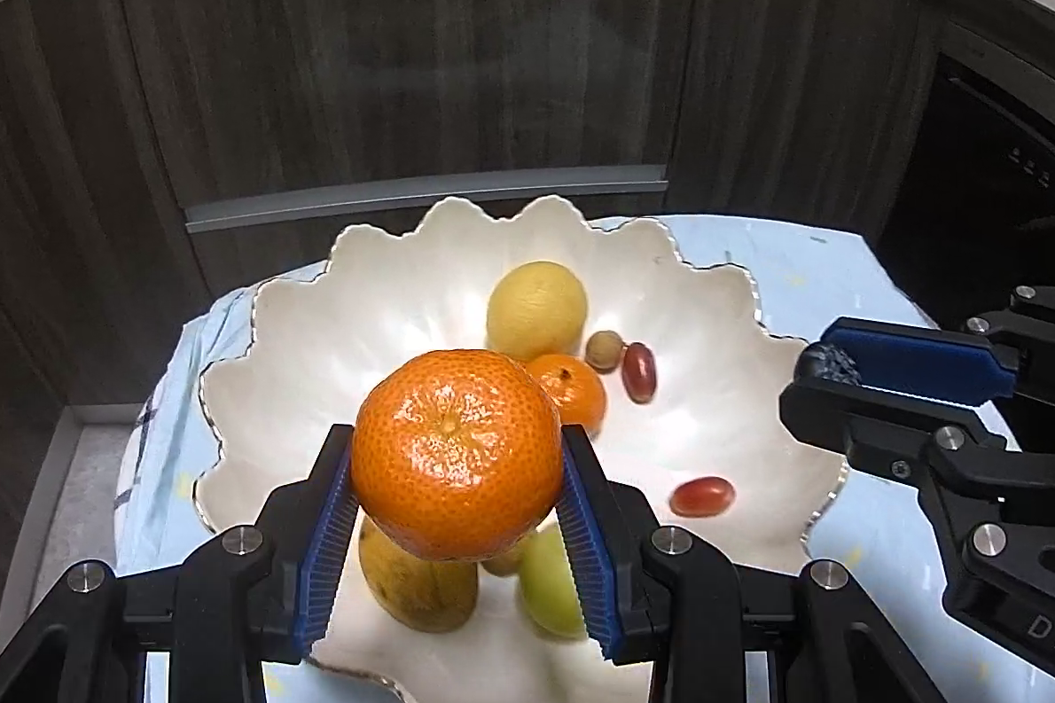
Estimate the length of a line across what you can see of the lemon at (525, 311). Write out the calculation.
Actual size ≈ 5.4 cm
Endpoints: (488, 311), (587, 311)
Apparent size = 587 - 488 = 99 px
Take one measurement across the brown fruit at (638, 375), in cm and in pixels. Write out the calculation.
Actual size ≈ 3.3 cm
Endpoints: (636, 342), (640, 402)
Apparent size = √((640 - 636)² + (402 - 342)²) = 60 px
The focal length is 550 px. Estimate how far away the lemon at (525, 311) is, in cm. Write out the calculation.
Distance = focal length · actual size / apparent size = 550 · 5.4 / 99 = 30.0 cm
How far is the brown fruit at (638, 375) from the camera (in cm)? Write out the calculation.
Distance = focal length · actual size / apparent size = 550 · 3.3 / 60 = 30.2 cm
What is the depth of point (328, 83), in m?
0.511
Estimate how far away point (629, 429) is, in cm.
27.5
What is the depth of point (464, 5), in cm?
47.2
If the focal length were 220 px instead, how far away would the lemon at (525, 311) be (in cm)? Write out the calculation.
Distance = focal length · actual size / apparent size = 220 · 5.4 / 99 = 12.0 cm
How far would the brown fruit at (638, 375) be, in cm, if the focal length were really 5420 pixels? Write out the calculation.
Distance = focal length · actual size / apparent size = 5420 · 3.3 / 60 = 298.1 cm
